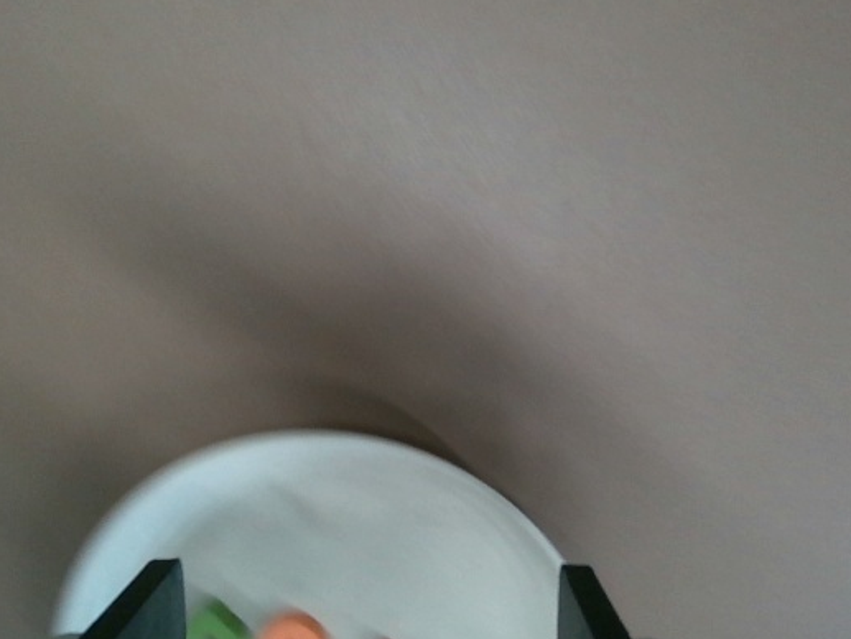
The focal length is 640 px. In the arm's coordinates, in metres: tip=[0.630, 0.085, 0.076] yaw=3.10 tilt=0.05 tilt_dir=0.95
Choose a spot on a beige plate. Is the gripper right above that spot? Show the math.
Beige plate: at (349, 508)
Where the gripper would land: (392, 479)
Error right in the image ≈ -0.016 m
Error up in the image ≈ -0.013 m
Image right, in the arm's axes = (cos(yaw), sin(yaw)) = (cos(3.10), sin(3.10)) = (-0.999, 0.042)
Image up, in the arm's axes = (-sin(yaw), cos(yaw)) = (-0.042, -0.999)
Move = error right × image right + error up × image up = -0.016 × (-0.999, 0.042) + (-0.013) × (-0.042, -0.999) = (0.017, 0.012) m
Goal = tip + move = (0.630, 0.085) + (0.017, 0.012) = (0.647, 0.097) m
Distance to move = √(0.017² + 0.012²) = 0.021 m
Lined up (within 0.02 m)? 0.021 ≥ 0.02, so no
